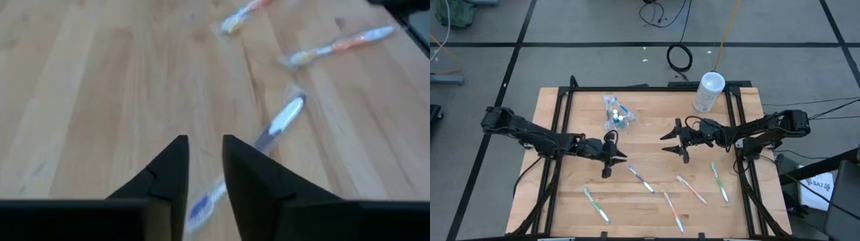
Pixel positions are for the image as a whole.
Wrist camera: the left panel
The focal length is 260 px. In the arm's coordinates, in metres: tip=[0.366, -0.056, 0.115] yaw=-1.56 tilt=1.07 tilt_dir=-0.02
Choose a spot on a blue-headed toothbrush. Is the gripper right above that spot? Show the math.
Blue-headed toothbrush: at (274, 123)
Going straight down, the gripper lands at: (185, 225)
Offset right in the picture ≈ 0.087 m
Offset up in the picture ≈ 0.090 m
Picture right, in the arm's axes = (cos(yaw), sin(yaw)) = (cos(-1.56), sin(-1.56)) = (0.011, -1.000)
Picture up, in the arm's axes = (-sin(yaw), cos(yaw)) = (1.000, 0.011)
Move = offset right × picture right + offset up × picture up = 0.087 × (0.011, -1.000) + 0.090 × (1.000, 0.011) = (0.091, -0.086) m
New position = tip + move = (0.366, -0.056) + (0.091, -0.086) = (0.457, -0.142) m
Length of the move = √(0.091² + (-0.086)²) = 0.125 m
Lined up (within 0.02 m)? 0.125 ≥ 0.02, so no
